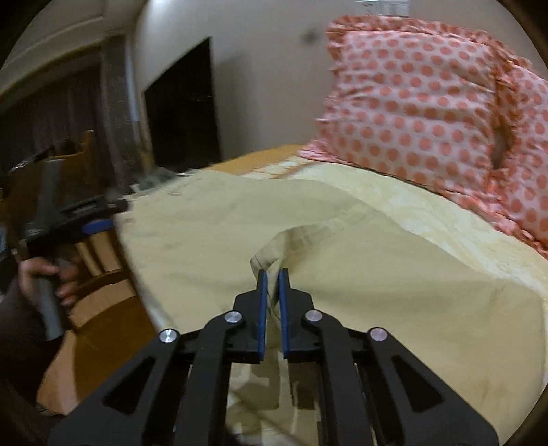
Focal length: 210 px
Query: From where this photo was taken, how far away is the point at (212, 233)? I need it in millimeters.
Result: 235
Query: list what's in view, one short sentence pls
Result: A large draped cover, padded patterned upholstery, a dark item with studs at the bottom, tall dark panels and a blurry person on the left.
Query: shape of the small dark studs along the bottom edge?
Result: round
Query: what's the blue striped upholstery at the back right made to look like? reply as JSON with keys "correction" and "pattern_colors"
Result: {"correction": "the upholstery is not blue striped, it has a mottled pattern", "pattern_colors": ["red", "white"]}
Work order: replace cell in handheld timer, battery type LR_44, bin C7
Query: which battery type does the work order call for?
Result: LR_44
